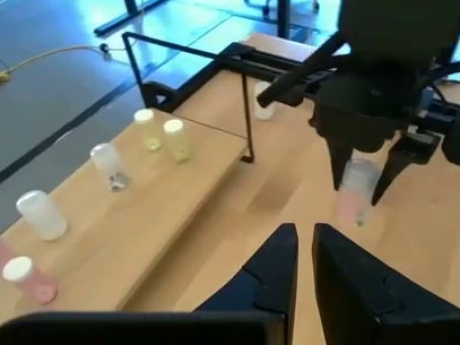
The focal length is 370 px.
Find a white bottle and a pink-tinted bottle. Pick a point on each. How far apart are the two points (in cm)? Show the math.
White bottle: at (36, 207), depth ~ 41.5 cm
Pink-tinted bottle: at (22, 274), depth ~ 35.3 cm
Gap in the image plane ~ 6.6 cm
Depth gap = 41.5 - 35.3 = 6.2 cm
Distance = sqrt(gap in the image plane**2 + depth gap**2) = sqrt(6.6**2 + 6.2**2) = 9.1 cm
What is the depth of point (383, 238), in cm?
50.0
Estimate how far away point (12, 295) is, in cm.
40.2
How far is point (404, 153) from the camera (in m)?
0.284
